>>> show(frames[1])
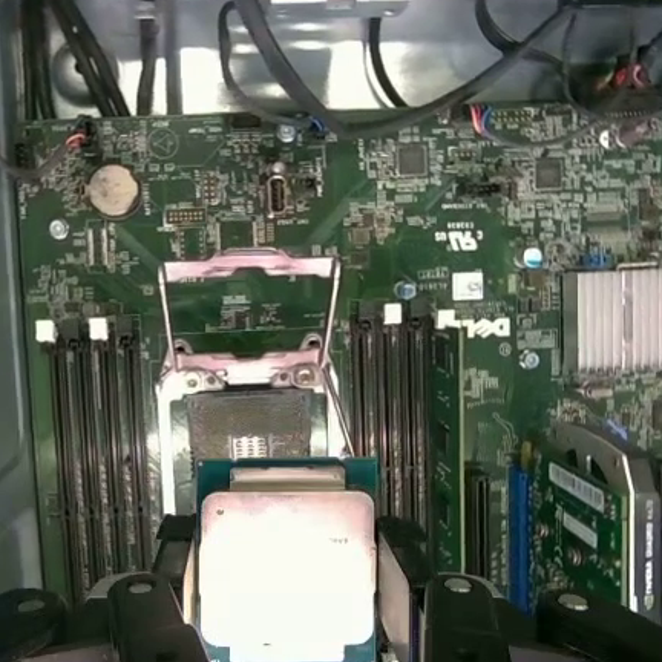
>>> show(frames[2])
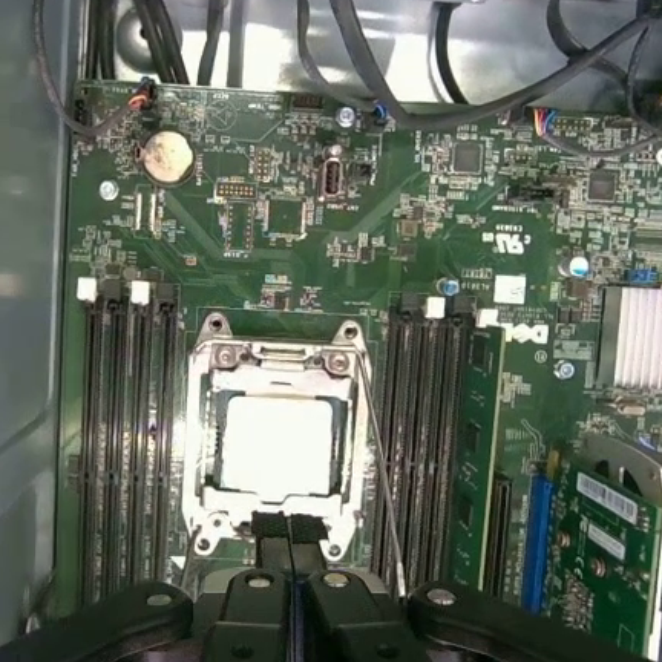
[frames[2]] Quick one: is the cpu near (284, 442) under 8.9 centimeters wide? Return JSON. {"estimate": true}
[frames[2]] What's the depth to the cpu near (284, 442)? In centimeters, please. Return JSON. {"estimate_cm": 25.0}
